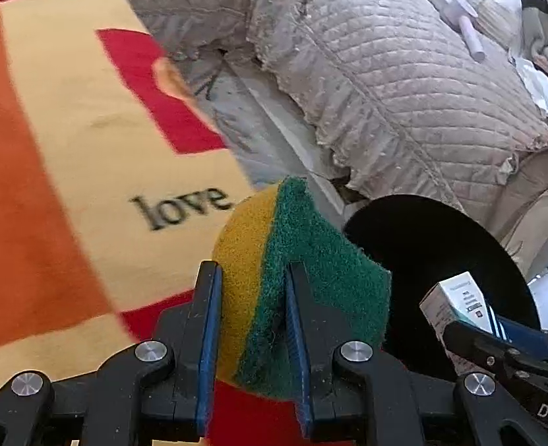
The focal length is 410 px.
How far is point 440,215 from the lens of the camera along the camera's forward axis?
0.335 metres

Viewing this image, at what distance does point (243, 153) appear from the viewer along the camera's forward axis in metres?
0.967

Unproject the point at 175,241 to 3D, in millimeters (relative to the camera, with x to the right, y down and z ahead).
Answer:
(-52, 10, 214)

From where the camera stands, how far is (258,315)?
4.15 inches

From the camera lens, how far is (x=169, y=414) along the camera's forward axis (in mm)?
68

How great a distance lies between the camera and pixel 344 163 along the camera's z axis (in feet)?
3.046

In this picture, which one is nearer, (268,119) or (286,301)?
(286,301)

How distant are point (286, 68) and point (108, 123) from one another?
2.855 ft

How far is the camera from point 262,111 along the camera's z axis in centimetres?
107.9

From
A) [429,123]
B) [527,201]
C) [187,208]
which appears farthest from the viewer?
[429,123]

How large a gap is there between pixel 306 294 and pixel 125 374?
0.050m

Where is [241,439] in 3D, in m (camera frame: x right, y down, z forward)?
(-0.013, 0.097, 0.163)

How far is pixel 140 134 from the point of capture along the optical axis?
0.805 feet

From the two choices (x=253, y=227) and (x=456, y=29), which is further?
(x=456, y=29)

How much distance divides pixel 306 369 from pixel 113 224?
158 millimetres

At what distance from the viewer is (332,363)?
82mm

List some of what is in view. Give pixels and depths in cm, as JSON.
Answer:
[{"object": "bin", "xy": [454, 248], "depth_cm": 34.6}, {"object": "fleecy patchwork blanket", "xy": [6, 157], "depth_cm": 20.1}, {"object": "scouring sponge", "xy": [329, 273], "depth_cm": 13.5}]

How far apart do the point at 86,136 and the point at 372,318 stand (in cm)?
19.4
